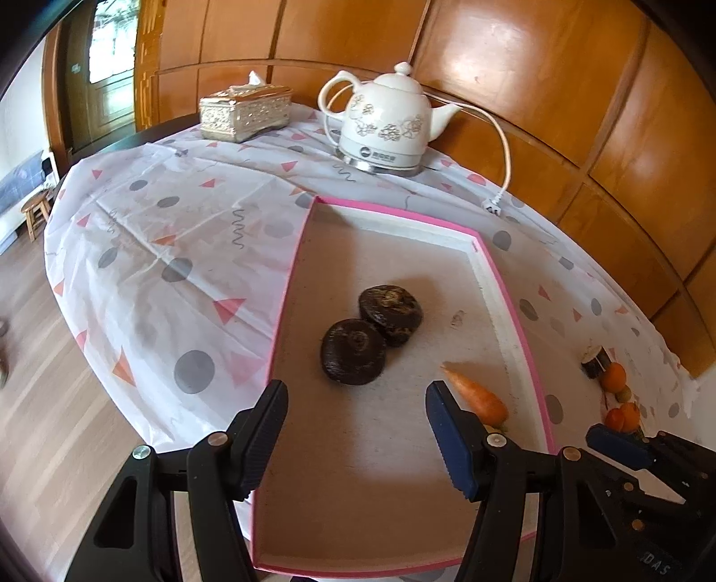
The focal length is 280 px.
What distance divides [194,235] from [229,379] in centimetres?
16.3

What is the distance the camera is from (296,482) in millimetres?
130

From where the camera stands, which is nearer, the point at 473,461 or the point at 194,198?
the point at 473,461

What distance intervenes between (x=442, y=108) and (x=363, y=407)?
45.5 centimetres

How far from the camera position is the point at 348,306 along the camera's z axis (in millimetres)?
215

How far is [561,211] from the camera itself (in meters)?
0.406

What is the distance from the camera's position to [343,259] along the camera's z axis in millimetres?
248

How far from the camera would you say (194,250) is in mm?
222

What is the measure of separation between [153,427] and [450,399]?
0.640ft

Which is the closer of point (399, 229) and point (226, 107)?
point (399, 229)

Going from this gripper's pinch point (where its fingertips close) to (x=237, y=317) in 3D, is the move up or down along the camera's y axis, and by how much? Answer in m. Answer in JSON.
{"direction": "up", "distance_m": 0.031}

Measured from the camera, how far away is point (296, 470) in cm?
13.4

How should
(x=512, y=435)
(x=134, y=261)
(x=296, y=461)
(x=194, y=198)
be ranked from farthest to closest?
1. (x=194, y=198)
2. (x=134, y=261)
3. (x=512, y=435)
4. (x=296, y=461)

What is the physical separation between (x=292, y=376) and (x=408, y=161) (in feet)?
1.277

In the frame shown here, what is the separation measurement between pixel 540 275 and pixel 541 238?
0.131 meters

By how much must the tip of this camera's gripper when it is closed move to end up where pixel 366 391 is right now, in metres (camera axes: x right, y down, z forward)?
(0.007, 0.017, 0.043)

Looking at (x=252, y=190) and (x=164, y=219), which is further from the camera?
(x=252, y=190)

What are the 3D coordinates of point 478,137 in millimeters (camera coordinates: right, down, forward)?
(233, -332, 410)

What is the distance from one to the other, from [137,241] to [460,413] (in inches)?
12.37

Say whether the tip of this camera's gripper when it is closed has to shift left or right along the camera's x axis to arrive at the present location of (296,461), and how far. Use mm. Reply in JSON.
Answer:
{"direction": "left", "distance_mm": 34}

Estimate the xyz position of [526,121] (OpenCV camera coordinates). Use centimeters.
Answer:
(31.1, -34.6, 33.8)

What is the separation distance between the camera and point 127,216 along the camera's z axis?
0.771 ft

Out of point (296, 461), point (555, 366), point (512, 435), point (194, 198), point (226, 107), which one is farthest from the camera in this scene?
point (226, 107)

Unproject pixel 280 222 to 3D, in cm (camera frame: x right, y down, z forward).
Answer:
(-7.9, -9.5, 27.3)

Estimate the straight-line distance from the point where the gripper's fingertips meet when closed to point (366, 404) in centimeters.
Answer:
4.5

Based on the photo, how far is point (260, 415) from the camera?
0.280 ft

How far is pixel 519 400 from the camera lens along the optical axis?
18.3cm
